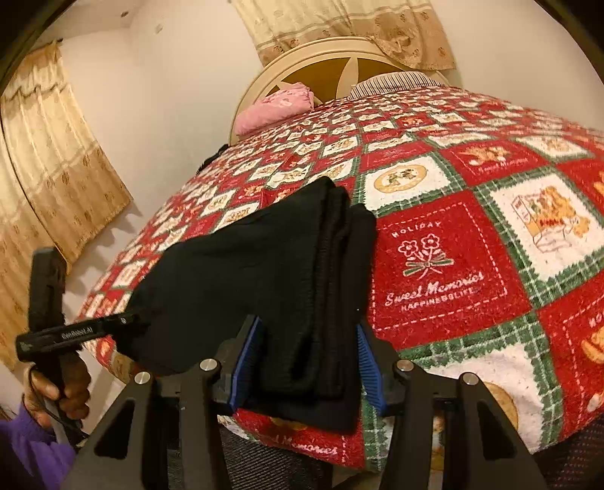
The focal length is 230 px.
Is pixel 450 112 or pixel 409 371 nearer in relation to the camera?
pixel 409 371

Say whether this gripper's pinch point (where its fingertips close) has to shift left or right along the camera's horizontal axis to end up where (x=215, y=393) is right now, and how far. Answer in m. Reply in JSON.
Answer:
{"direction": "left", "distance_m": 0.031}

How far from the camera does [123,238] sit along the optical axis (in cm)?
132.1

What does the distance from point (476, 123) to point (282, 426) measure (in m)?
0.582

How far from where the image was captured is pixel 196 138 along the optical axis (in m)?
1.896

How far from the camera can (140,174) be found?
1475 millimetres

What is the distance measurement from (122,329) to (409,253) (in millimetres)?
259

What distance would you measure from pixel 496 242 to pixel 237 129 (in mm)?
1690

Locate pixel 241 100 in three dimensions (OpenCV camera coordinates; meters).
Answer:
(-0.537, -1.351, 1.582)

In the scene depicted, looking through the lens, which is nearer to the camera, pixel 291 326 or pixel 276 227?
pixel 291 326

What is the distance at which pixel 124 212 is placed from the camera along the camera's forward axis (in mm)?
1340

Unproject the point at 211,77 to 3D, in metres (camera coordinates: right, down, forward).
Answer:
(-0.835, -1.619, 1.467)

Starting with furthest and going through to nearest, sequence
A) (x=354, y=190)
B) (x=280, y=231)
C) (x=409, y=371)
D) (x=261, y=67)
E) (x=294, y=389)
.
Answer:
1. (x=261, y=67)
2. (x=354, y=190)
3. (x=280, y=231)
4. (x=294, y=389)
5. (x=409, y=371)

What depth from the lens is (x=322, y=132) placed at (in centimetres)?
64.6

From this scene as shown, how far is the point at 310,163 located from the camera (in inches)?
16.84

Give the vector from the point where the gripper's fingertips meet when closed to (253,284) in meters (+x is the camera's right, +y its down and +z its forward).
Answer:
(-0.035, -0.020, 0.019)

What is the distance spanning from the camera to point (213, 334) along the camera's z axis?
0.143m

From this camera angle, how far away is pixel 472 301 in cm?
8.9

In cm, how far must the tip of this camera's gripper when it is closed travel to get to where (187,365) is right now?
9.2

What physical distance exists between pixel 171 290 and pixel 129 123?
2.138 m

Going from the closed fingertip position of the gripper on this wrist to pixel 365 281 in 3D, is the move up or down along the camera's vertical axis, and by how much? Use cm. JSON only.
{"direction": "up", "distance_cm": 2.4}

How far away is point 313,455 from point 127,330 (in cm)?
20.9

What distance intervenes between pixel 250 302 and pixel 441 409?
119mm

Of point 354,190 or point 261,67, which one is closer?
point 354,190

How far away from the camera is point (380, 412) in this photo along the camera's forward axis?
0.062 meters

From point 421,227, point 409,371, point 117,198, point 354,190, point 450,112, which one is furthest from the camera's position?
point 117,198

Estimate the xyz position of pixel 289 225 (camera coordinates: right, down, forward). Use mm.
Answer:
(-10, -23, 159)
